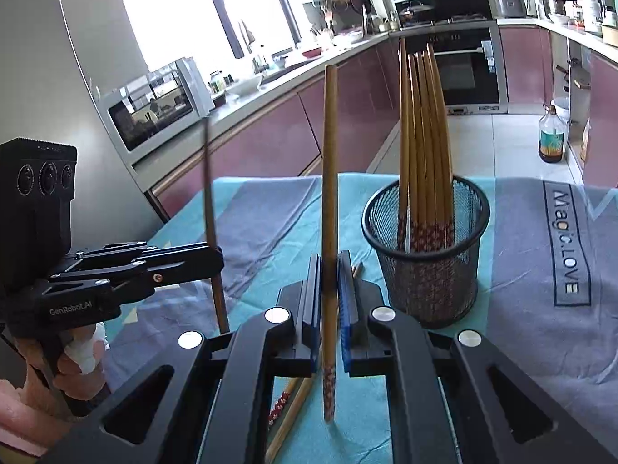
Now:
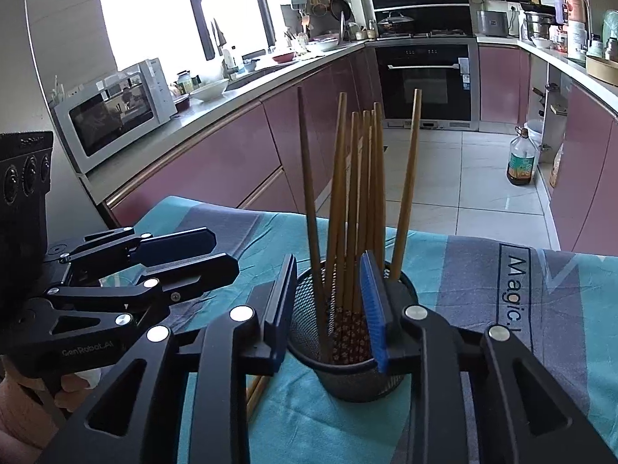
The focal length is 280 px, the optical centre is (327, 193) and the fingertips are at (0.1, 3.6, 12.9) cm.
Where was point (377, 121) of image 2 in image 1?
[433, 69]
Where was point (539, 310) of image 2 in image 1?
[587, 234]
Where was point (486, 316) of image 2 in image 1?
[541, 240]
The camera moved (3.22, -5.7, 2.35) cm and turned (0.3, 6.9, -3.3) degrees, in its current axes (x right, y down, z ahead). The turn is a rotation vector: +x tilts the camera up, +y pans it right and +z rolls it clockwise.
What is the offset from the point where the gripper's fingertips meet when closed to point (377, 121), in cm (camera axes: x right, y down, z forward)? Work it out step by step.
Same point in image 1: (433, 69)
Lens distortion: too large to triangulate
Estimated depth ≈ 19.1 cm
Right of the camera ≈ 3.5 cm
Down from the camera ≈ -5.1 cm
Offset = (right, down, depth) − fingertips = (3.5, -5.1, 19.1) − (0.1, 3.6, 12.9) = (3.4, -8.7, 6.2) cm
Would the fingertips close on that exact spot? no
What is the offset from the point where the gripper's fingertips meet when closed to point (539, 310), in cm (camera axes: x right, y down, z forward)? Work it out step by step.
Same point in image 1: (587, 234)
Lens distortion: too large to triangulate
Estimated depth ≈ 19.8 cm
Right of the camera ≈ 20.9 cm
Down from the camera ≈ 11.5 cm
Offset = (right, down, depth) − fingertips = (20.9, 11.5, 19.8) − (0.1, 3.6, 12.9) = (20.8, 7.9, 6.9) cm
Would the fingertips close on that exact spot? no
